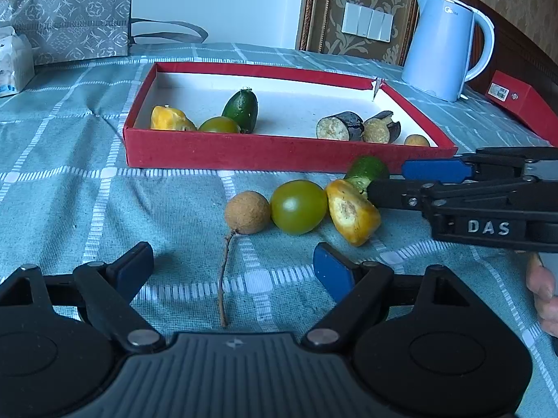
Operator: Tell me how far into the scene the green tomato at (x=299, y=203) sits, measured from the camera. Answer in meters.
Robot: 0.173
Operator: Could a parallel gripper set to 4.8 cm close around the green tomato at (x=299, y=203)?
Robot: Yes.
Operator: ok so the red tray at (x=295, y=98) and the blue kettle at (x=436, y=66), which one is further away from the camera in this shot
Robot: blue kettle
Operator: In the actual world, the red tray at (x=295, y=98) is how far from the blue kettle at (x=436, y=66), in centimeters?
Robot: 41.2
